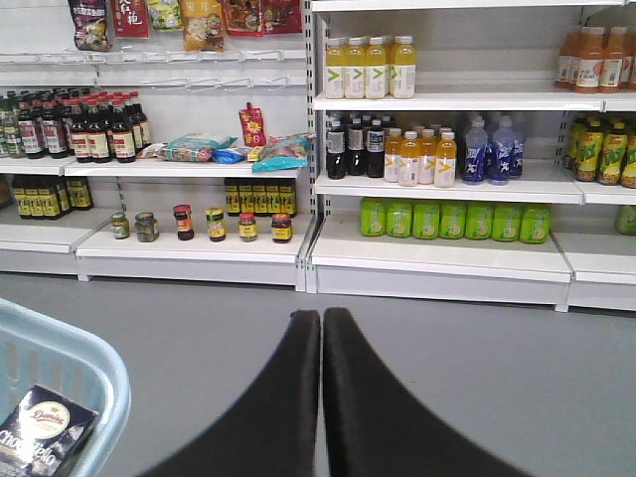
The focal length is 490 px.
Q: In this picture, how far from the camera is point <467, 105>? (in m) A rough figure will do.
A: Around 1.55 m
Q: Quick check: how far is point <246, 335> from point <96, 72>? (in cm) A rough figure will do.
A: Around 127 cm
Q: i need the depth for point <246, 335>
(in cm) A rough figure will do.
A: Around 166 cm
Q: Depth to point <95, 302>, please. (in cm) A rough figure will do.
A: Around 188 cm
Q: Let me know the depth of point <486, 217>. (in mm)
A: Around 1824 mm
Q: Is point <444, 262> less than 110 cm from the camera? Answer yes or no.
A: No
